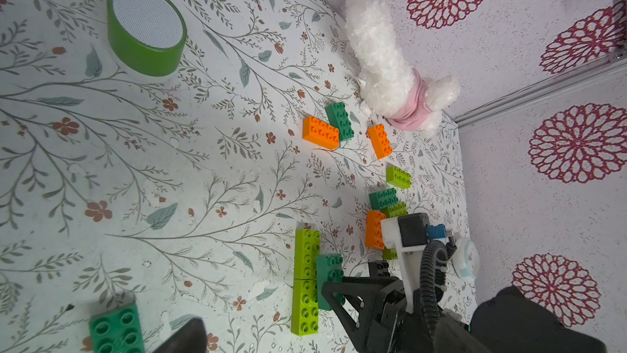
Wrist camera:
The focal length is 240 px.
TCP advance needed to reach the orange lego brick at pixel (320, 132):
0.323m
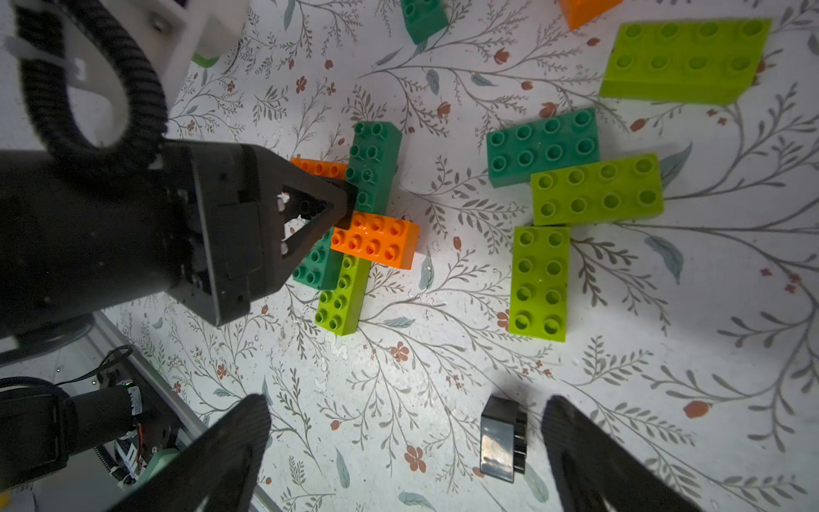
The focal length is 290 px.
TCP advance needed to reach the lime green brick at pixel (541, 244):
0.097m
